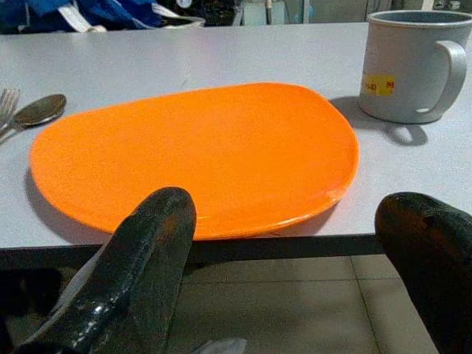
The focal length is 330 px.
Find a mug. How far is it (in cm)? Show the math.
Pixel: (412, 64)
Endpoints: (363, 60), (466, 71)
Apparent size = √((466 - 363)² + (71 - 60)²) = 104 px
True size ≈ 8.4 cm
Distance from the camera = focal length × true size / apparent size = 330 × 8.4 / 104 = 26.7 cm
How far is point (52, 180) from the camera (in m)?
0.201
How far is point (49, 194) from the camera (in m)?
0.187
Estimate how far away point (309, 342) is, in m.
0.824
